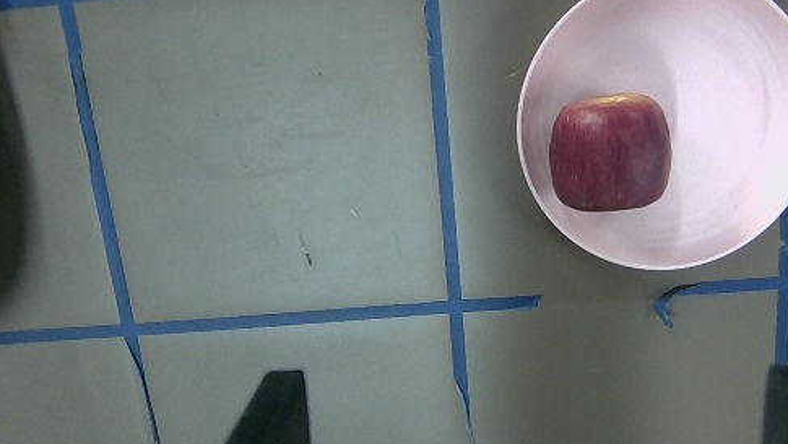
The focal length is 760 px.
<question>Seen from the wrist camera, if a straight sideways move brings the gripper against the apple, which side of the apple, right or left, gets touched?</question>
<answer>Left.</answer>
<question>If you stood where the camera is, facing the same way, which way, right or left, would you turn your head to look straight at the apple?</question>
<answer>Right.</answer>
